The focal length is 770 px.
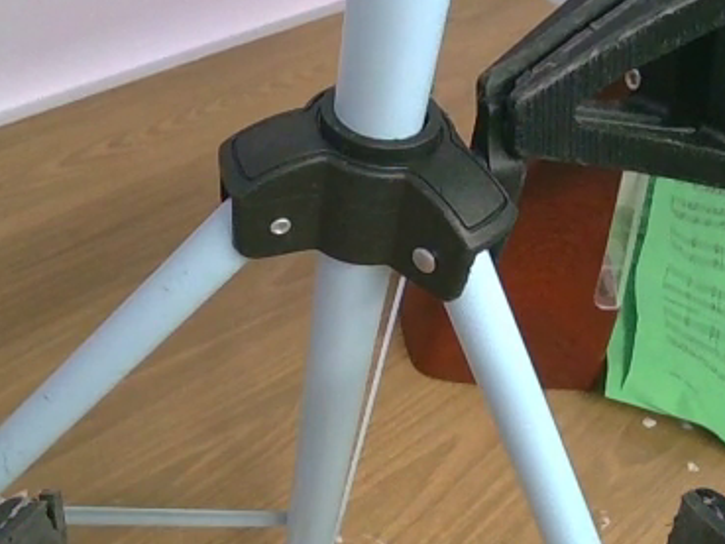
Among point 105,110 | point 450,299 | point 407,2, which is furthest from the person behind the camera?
point 105,110

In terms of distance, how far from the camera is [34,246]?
0.459 meters

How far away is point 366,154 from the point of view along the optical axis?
0.150 metres

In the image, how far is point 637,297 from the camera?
1.561 feet

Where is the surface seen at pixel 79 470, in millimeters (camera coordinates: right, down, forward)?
(-135, 95, 367)

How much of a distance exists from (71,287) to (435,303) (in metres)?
0.209

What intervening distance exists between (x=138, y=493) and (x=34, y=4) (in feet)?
1.145

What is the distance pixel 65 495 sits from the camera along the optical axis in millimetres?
358

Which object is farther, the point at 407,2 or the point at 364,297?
the point at 364,297

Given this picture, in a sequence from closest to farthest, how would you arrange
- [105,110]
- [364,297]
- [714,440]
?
[364,297] → [714,440] → [105,110]

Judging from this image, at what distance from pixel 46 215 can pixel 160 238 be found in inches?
2.91

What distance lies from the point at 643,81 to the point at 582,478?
25.4 centimetres

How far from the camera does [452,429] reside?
1.346ft

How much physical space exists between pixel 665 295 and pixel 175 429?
12.25 inches

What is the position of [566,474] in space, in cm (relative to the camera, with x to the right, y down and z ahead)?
(4.6, 4.6, 17.6)

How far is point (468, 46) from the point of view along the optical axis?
68.2 cm

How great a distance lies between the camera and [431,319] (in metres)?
0.411

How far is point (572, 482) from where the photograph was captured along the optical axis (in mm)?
177

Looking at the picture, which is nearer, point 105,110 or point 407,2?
point 407,2

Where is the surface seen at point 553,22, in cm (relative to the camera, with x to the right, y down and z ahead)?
(4.4, -5.8, 17.8)

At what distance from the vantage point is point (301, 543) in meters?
0.318

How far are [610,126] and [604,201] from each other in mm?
177

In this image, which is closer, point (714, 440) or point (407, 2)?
point (407, 2)
